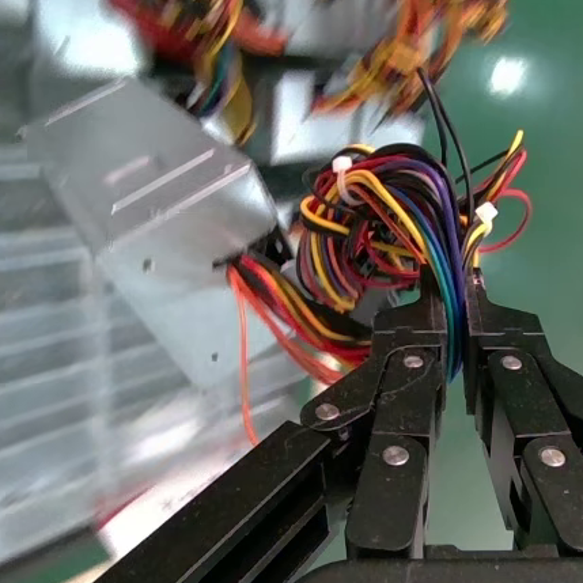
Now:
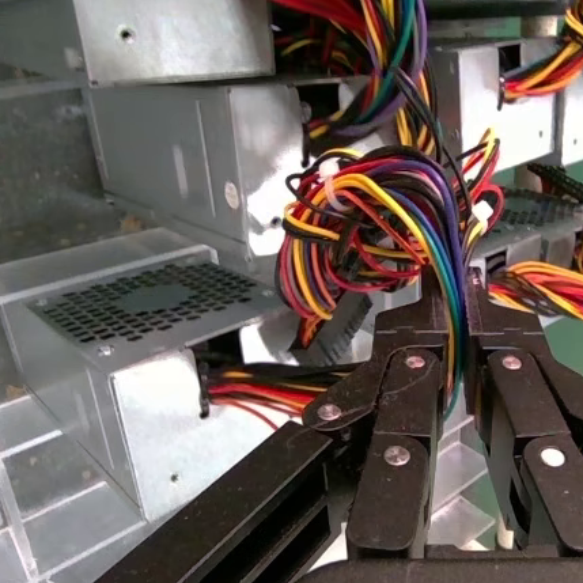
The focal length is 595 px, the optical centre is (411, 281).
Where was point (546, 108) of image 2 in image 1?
[345, 128]
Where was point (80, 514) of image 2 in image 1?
out of view
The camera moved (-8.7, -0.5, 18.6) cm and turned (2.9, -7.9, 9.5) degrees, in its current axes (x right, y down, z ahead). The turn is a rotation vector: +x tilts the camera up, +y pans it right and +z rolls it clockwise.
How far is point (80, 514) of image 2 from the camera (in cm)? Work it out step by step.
In image 1: out of view, so can't triangulate
Estimated depth ≈ 34.5 cm
